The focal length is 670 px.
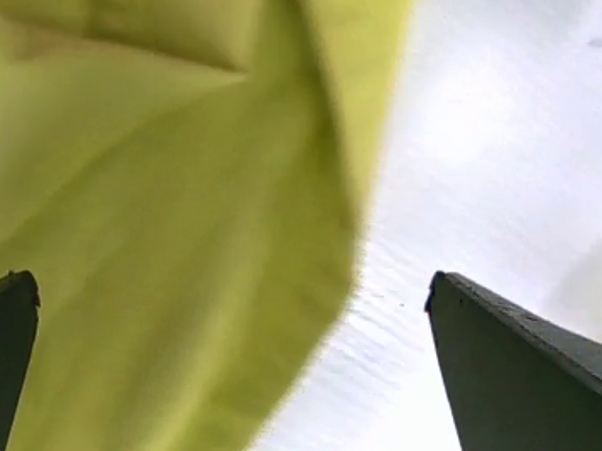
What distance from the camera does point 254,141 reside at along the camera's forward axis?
0.17 m

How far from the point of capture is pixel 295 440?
20.5 cm

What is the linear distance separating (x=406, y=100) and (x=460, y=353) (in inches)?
3.33

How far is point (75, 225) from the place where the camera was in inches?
6.57

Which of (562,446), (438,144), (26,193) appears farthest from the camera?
(438,144)

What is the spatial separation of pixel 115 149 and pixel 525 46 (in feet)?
0.40

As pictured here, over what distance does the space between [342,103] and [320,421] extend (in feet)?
0.32

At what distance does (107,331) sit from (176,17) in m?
0.08

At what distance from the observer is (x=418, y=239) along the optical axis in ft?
0.66

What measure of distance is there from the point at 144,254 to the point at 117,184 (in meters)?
0.02

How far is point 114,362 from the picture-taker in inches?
6.77

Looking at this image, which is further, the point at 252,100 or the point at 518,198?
the point at 518,198

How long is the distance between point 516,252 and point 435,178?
0.04 metres

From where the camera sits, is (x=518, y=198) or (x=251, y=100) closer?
(x=251, y=100)

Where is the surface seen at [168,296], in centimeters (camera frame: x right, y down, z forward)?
(-3.4, 1.8, 17.0)

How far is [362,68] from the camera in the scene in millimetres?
167

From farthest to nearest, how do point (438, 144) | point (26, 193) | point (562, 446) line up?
1. point (438, 144)
2. point (26, 193)
3. point (562, 446)

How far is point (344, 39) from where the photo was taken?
0.535 feet

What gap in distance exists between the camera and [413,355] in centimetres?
20.9

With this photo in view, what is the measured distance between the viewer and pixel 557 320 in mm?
218

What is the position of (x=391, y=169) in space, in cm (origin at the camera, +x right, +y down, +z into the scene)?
(2.6, -1.6, 19.6)

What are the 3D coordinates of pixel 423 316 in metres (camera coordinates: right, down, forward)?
(0.037, 0.028, 0.207)
